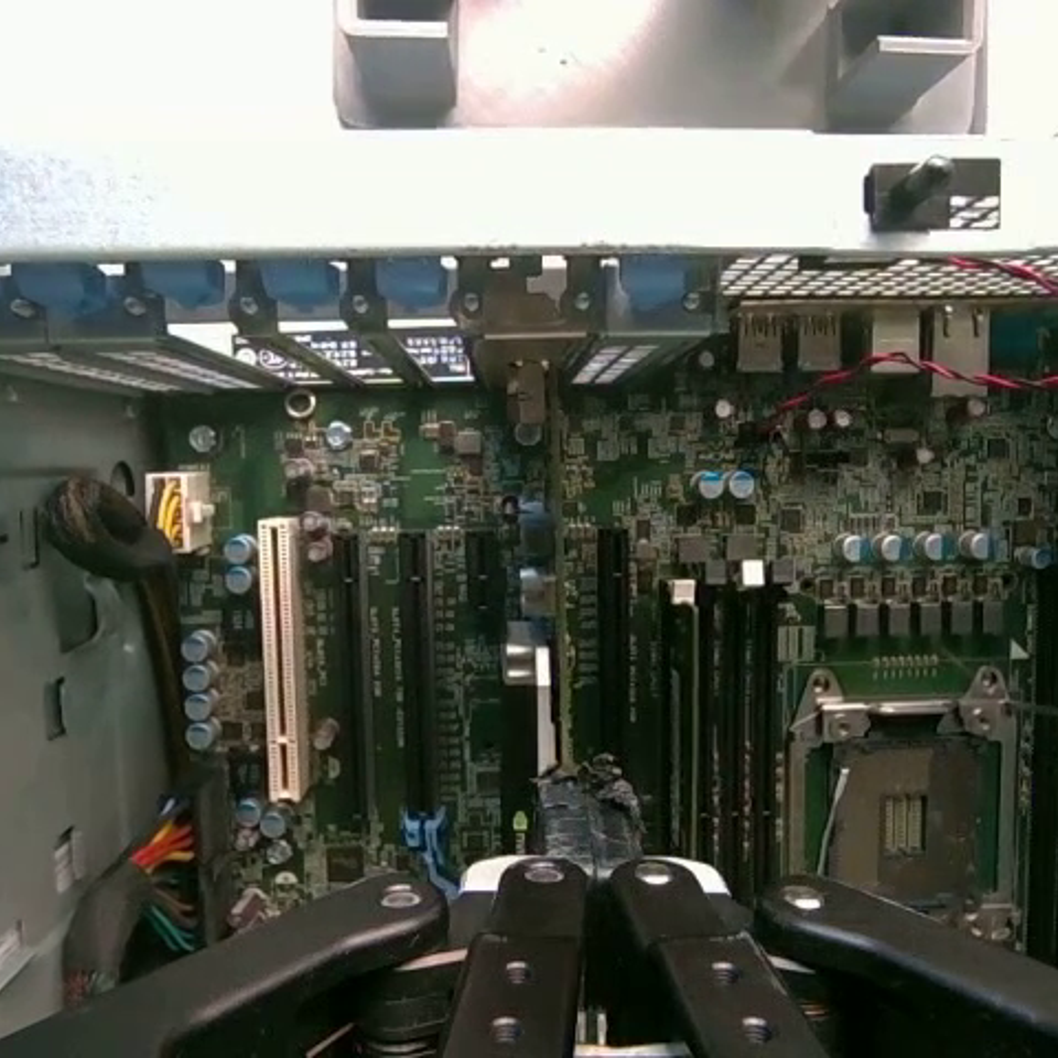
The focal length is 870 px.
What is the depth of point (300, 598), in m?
0.273
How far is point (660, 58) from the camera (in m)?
0.282
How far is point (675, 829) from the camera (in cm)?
28.0
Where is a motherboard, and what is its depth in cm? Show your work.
Pixel: (450, 596)
Endpoints: (183, 624), (1036, 641)
Size in pixels = sqrt((1036 - 183)**2 + (641 - 624)**2) = 853 px
Real size ~ 27.7 cm
Distance = focal length * real size / size in pixels = 870 * 27.7 / 853 = 28.3 cm
